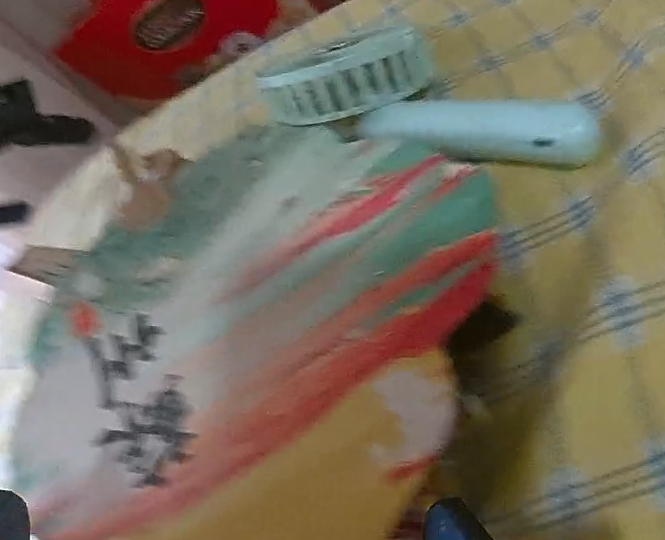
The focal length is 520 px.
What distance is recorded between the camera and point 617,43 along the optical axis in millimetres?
198

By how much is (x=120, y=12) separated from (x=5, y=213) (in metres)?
0.453

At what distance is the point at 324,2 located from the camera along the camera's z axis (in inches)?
26.50

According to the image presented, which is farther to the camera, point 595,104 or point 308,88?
point 308,88

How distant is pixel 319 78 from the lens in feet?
0.744

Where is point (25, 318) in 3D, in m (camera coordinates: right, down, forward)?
(-0.273, 0.037, 0.402)

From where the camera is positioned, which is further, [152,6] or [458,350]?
[152,6]

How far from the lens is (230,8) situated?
0.587 m

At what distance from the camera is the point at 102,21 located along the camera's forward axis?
0.578 metres

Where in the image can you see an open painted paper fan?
(264,332)

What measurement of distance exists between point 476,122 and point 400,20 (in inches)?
5.13

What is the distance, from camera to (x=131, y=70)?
0.657m

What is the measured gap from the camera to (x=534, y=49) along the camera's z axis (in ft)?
0.746

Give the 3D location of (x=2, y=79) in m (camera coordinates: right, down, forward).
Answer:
(-0.389, -0.256, 0.516)

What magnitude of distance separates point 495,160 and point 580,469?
0.127m

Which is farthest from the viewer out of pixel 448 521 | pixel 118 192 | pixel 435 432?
pixel 118 192

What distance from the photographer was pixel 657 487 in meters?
0.122

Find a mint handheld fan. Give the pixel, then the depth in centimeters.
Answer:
(407, 88), 23.2 centimeters

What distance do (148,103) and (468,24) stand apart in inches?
22.73
